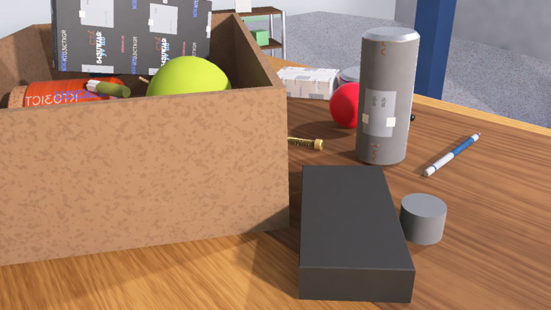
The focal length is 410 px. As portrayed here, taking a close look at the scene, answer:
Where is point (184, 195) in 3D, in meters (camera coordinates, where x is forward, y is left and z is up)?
(0.310, 0.069, -0.031)

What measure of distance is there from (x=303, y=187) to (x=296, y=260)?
63 mm

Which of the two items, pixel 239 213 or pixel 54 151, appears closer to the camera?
pixel 54 151

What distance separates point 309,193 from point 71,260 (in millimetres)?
192

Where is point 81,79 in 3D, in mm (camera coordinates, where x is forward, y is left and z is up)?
(462, 220, 86)

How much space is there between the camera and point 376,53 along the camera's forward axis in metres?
0.38

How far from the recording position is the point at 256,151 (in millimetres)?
303

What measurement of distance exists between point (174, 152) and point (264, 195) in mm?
77

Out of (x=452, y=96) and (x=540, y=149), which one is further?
(x=452, y=96)

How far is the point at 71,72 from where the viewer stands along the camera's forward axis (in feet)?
2.06

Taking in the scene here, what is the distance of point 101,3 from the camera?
42.4 cm

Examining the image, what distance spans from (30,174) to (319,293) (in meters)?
0.21

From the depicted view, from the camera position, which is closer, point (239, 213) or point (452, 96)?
point (239, 213)

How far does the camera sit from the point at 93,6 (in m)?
0.42

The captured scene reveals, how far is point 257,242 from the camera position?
0.33m

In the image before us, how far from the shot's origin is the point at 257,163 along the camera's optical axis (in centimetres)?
30.8

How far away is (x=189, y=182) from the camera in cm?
30.5
